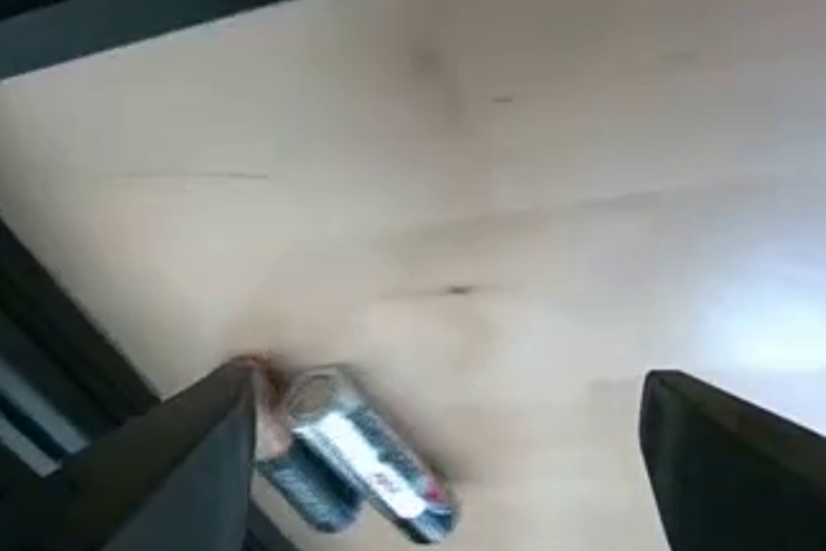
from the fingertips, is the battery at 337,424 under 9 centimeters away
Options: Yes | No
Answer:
Yes
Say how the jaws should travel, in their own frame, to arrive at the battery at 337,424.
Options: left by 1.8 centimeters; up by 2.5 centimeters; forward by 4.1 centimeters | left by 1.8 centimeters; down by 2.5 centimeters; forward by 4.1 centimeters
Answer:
left by 1.8 centimeters; down by 2.5 centimeters; forward by 4.1 centimeters
